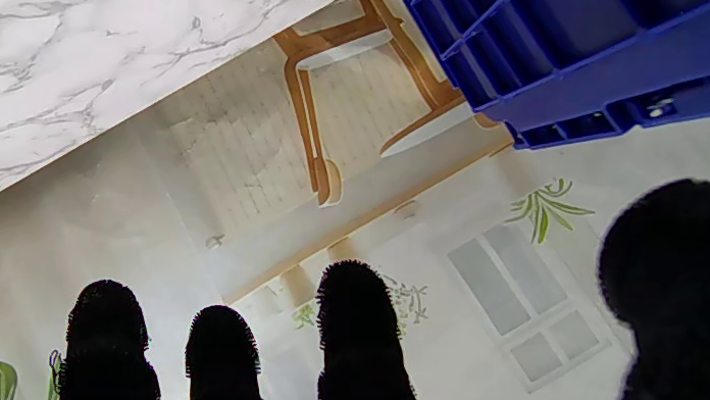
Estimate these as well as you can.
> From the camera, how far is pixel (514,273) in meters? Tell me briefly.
About 0.626 meters.
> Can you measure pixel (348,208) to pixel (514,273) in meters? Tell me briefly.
~0.182 meters
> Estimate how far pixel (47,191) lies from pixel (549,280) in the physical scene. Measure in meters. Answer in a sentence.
The distance is about 0.508 meters.
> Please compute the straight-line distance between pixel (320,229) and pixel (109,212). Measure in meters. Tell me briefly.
Around 0.217 meters, point to point.
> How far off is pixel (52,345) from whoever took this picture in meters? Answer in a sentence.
Pixel (52,345) sits about 0.456 meters away.
